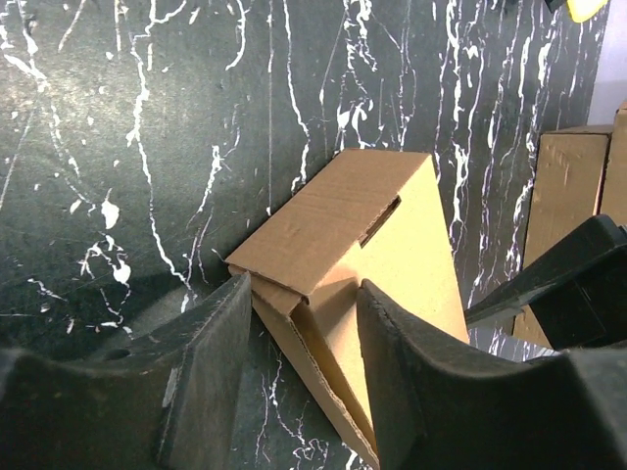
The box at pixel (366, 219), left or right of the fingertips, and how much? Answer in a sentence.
The left/right displacement of the box at pixel (366, 219) relative to the tool tip is 2.5 cm to the right.
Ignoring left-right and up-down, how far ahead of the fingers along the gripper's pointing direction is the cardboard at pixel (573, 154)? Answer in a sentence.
To be level with the cardboard at pixel (573, 154), the gripper must still advance 25.2 cm.
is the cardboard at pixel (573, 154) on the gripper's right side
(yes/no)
yes
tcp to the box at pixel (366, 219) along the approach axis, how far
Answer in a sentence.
The axial distance from the jaws to the box at pixel (366, 219) is 2.1 cm.
